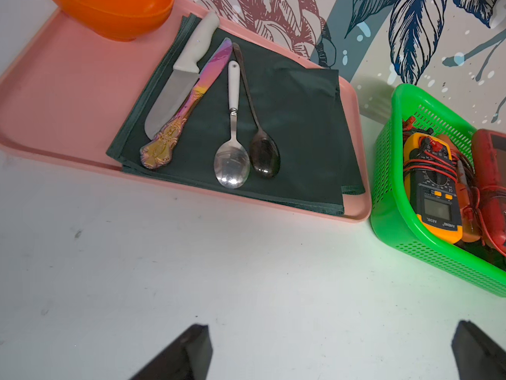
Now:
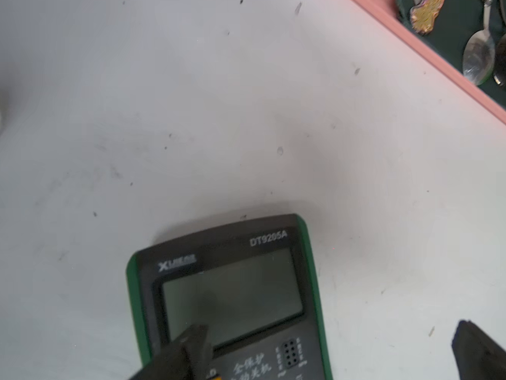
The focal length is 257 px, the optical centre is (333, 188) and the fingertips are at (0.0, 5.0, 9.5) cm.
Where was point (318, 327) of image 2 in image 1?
out of view
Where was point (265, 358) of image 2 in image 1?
out of view
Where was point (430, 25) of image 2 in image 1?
[167, 156]
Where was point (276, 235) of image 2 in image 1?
out of view
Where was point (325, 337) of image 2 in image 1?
out of view
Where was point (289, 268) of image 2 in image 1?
out of view
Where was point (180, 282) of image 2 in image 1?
out of view
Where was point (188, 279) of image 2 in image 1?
out of view
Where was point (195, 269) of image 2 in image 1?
out of view
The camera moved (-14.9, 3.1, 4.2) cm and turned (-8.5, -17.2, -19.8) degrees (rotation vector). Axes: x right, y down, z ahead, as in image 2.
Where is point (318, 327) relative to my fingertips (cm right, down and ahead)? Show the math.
Match in image 1: out of view, so can't triangulate
Depth ≈ 14.0 cm
Right of the camera ≈ -0.8 cm
Down from the camera ≈ 7.1 cm
From the fingertips = (right, down, depth) - fingertips = (-0.8, 7.1, 14.0) - (0.0, 5.0, 9.5) = (-0.8, 2.1, 4.5) cm
Between the fingers? no
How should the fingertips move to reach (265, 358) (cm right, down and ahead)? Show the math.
Match in image 1: out of view, so can't triangulate
Depth ≈ 12.6 cm
Right of the camera ≈ -3.3 cm
Down from the camera ≈ 7.8 cm
From the fingertips = (right, down, depth) - fingertips = (-3.3, 7.8, 12.6) - (0.0, 5.0, 9.5) = (-3.3, 2.8, 3.1) cm
Between the fingers? no
